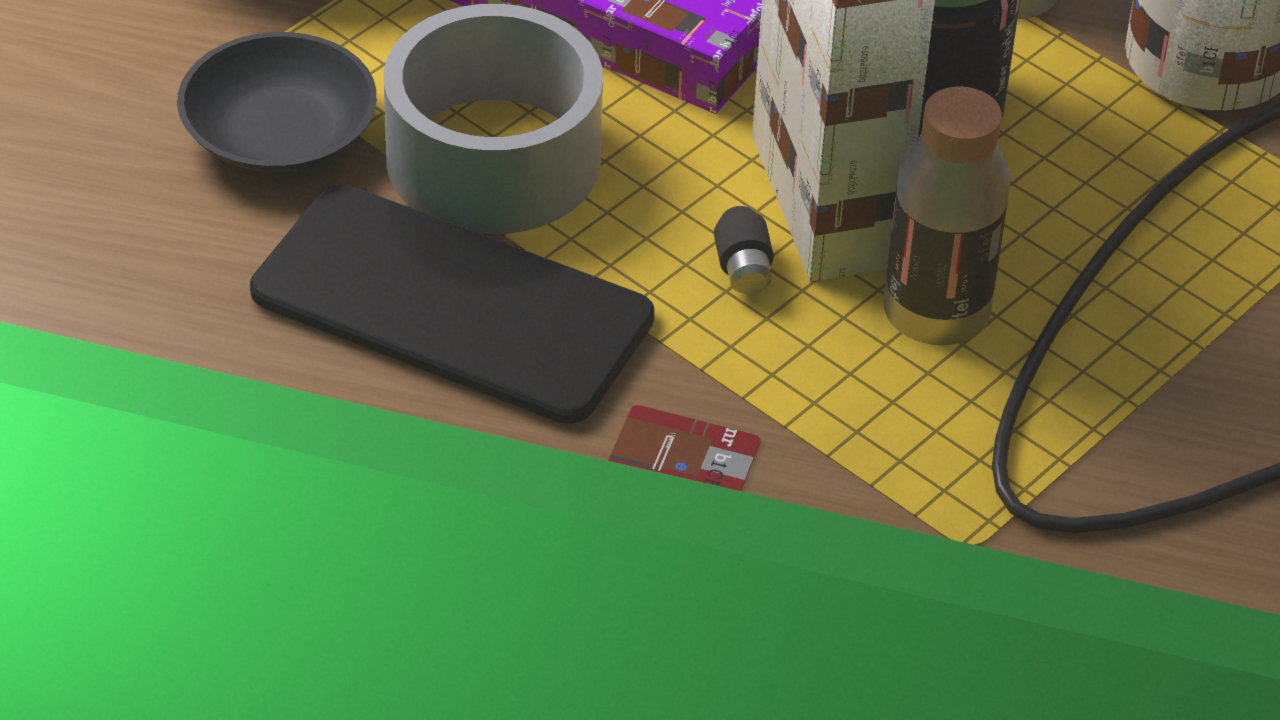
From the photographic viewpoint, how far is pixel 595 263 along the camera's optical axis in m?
1.40

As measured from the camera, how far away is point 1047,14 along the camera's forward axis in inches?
59.79

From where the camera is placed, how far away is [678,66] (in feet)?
4.78

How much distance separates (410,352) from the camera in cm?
135.1

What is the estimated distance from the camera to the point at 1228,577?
4.243 feet

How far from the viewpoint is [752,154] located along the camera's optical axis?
1.45 meters

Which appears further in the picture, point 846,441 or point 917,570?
point 846,441

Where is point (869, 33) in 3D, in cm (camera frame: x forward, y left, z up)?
(130.1, -8.9, 12.6)

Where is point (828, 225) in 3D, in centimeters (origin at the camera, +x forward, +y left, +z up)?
(137.3, -7.7, 5.5)

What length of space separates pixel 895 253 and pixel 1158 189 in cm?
14.4

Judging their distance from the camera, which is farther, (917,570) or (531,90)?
(531,90)

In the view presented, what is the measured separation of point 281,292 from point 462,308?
0.244ft

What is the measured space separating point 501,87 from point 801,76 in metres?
0.17

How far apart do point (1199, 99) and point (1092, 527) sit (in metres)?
0.25

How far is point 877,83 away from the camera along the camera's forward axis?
1321 millimetres

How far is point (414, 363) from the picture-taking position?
4.437ft

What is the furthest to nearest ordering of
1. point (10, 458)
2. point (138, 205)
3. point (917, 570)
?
point (138, 205)
point (10, 458)
point (917, 570)
